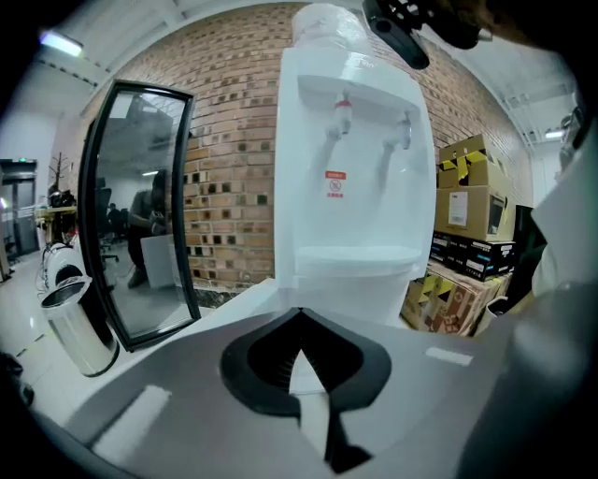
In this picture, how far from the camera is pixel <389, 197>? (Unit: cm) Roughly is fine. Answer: 22
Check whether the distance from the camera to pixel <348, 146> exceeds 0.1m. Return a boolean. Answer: true
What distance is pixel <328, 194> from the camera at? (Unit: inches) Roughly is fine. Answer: 9
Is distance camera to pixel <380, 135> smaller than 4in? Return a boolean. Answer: false
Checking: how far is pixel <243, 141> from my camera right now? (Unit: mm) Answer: 533
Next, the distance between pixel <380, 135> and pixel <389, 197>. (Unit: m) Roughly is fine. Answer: 0.12
